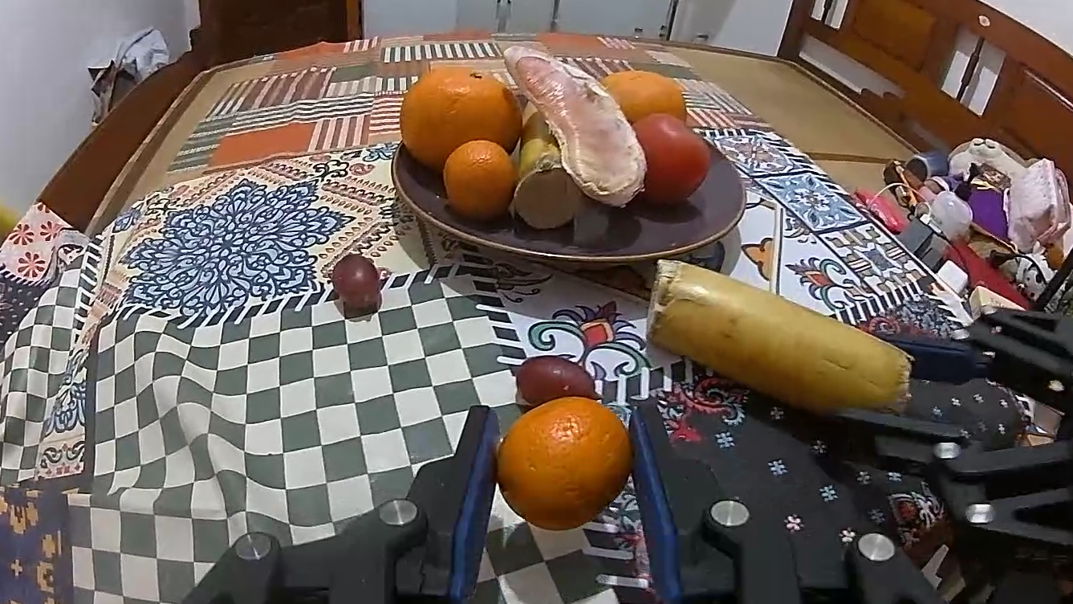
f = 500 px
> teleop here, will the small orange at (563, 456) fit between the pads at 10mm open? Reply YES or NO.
NO
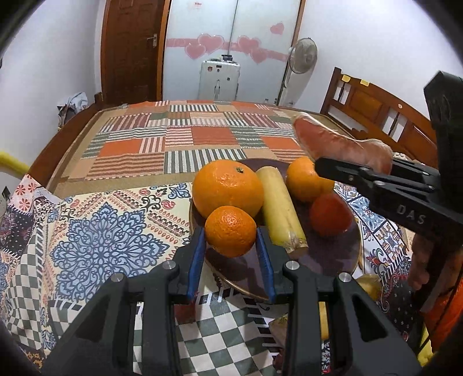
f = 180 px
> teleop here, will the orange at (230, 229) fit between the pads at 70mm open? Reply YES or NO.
YES
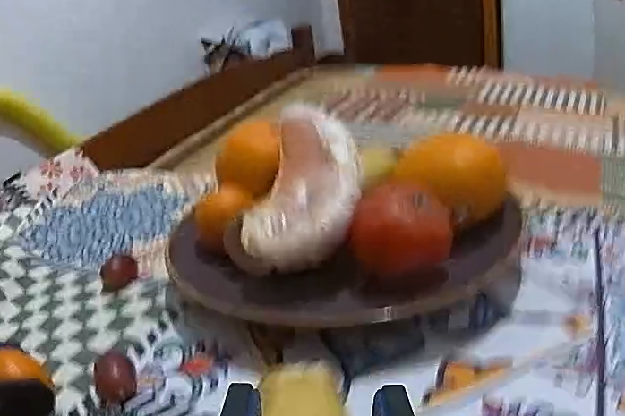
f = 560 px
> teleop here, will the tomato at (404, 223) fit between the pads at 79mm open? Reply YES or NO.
YES
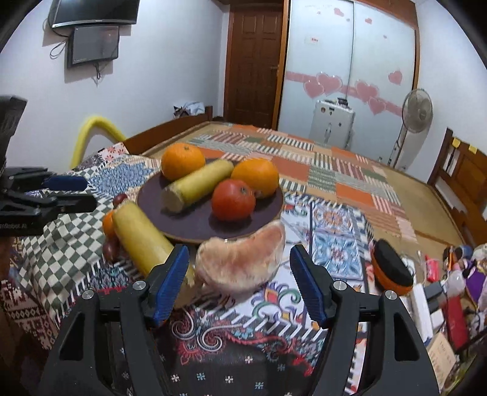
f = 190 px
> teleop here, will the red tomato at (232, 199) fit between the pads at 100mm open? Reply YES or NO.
YES
